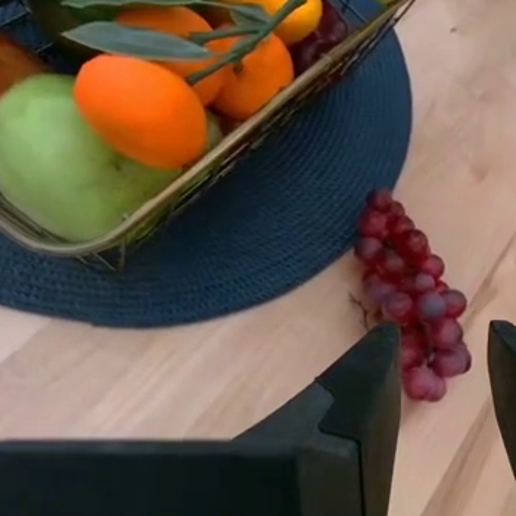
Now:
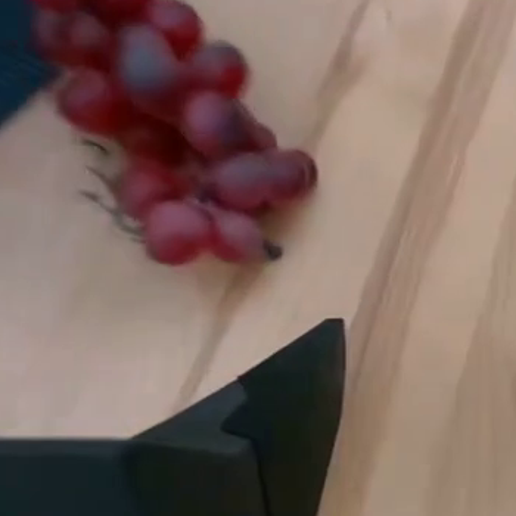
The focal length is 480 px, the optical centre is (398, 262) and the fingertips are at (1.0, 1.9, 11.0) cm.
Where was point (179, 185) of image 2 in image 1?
[418, 355]
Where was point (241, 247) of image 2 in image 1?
[439, 395]
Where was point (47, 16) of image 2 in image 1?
[369, 241]
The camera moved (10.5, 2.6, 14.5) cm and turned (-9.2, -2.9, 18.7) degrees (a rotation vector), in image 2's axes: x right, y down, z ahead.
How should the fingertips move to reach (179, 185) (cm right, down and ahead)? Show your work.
In image 1: (418, 355)
Lens distortion: small
Without the rotation = (418, 355) rotated by (9.2, 2.9, -18.7) degrees = (458, 263)
Parallax in x = 458 − 179 = 279 px
Pixels from centre = 458 − 398 = 60 px
Depth = (focal length × move right − pixels from centre × move ahead) / parallax = (480 × 10.5 − 60 × 14.5) / 279 = (5040 − 870) / 279 = 4170 / 279 = 14.9 cm
Right of the camera = (x − centre x) × depth / focal length = (179 − 398) × 14.9 / 480 = -6.8 cm
Down from the camera = (y − centre y) × depth / focal length = (185 − 262) × 14.9 / 480 = -2.4 cm
From the fingertips = (right, down, depth) − fingertips = (-6.8, -2.4, 14.9) − (1.0, 1.9, 11.0) = (-7.8, -4.3, 3.9) cm
Between the fingers? no
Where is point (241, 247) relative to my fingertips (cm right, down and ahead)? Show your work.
In image 1: (439, 395)
Lens distortion: small
Without the rotation = (439, 395) rotated by (9.2, 2.9, -18.7) degrees = (489, 293)
Parallax in x = 489 − 241 = 248 px
Pixels from centre = 489 − 398 = 91 px
Depth = (focal length × move right − pixels from centre × move ahead) / parallax = (480 × 10.5 − 91 × 14.5) / 248 = (5040 − 1319.5) / 248 = 3720.5 / 248 = 15.0 cm
Right of the camera = (x − centre x) × depth / focal length = (241 − 398) × 15.0 / 480 = -4.9 cm
Down from the camera = (y − centre y) × depth / focal length = (247 − 262) × 15.0 / 480 = -0.5 cm
From the fingertips = (right, down, depth) − fingertips = (-4.9, -0.5, 15.0) − (1.0, 1.9, 11.0) = (-5.9, -2.4, 4.0) cm
Between the fingers? no
